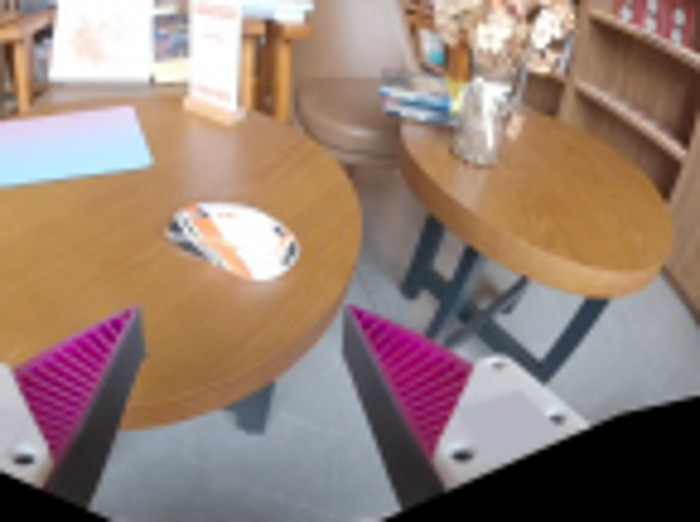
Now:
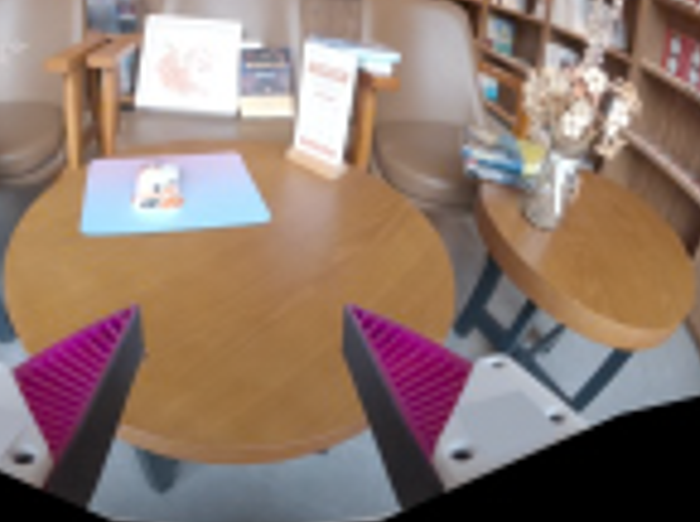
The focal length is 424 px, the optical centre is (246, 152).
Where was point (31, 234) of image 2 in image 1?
out of view
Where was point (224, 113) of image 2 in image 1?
[137, 80]
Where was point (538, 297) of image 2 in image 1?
[476, 240]
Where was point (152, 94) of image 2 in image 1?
[65, 66]
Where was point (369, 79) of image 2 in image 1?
[280, 30]
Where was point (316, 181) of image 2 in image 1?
[214, 128]
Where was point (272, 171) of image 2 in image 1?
[167, 122]
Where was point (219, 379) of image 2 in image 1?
[67, 326]
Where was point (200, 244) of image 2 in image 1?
[73, 191]
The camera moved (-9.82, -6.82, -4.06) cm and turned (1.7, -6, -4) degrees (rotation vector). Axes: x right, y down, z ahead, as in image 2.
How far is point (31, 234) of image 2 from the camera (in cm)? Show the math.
Same point in image 1: out of view, so can't triangulate
Depth by eye: about 50.3 cm
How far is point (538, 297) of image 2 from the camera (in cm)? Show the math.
Same point in image 1: (476, 240)
Lens distortion: too large to triangulate
Depth by eye: about 47.8 cm
